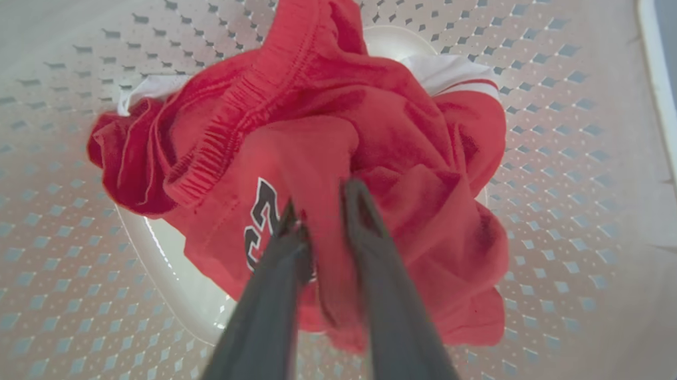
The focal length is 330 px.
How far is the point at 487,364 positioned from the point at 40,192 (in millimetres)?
254

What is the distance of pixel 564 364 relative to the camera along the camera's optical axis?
17.2 cm

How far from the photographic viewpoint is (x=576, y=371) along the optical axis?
0.544ft

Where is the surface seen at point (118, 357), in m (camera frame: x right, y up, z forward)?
(-0.119, -0.090, 0.179)

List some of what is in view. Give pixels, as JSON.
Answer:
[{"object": "bright red soft fabric clothes", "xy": [380, 125]}]

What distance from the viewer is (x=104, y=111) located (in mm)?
181

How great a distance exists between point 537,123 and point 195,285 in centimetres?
26.1

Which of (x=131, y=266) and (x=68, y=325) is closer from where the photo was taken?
(x=68, y=325)

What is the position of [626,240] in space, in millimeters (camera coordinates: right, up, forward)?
(150, -27, 168)

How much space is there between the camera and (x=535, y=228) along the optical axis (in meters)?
0.23

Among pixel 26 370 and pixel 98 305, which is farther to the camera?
pixel 98 305

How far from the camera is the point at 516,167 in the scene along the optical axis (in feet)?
0.78

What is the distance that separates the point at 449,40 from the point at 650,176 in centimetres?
13.4

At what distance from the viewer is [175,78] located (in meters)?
0.19

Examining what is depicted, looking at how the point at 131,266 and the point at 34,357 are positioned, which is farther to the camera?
the point at 131,266

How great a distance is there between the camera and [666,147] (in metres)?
0.14

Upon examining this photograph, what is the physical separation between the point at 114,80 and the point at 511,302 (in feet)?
0.87

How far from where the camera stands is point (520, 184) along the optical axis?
0.781ft
